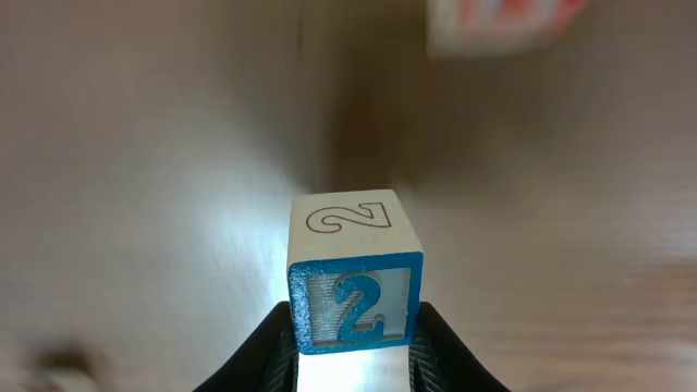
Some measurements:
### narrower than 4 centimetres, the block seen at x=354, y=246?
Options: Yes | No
Yes

